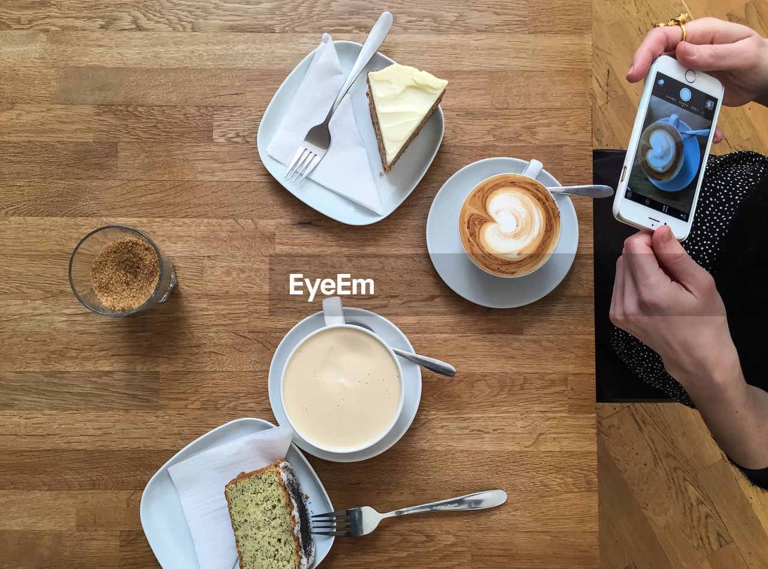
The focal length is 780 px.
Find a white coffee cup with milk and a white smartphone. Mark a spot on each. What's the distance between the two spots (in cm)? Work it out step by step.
White coffee cup with milk: pixel (342, 385), depth ≈ 67.6 cm
White smartphone: pixel (669, 149), depth ≈ 67.1 cm
Offset across the image ≈ 35.0 cm
Depth offset = 67.6 - 67.1 = 0.5 cm
Distance = √(offset across the image² + depth offset²) = √(35.0² + 0.5²) = 35.0 cm
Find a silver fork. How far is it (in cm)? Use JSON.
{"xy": [373, 517], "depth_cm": 69.7}
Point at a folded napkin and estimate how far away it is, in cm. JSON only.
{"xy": [342, 128], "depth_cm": 72.8}
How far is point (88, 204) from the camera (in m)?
0.720
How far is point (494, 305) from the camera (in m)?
0.711
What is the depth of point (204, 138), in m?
0.723
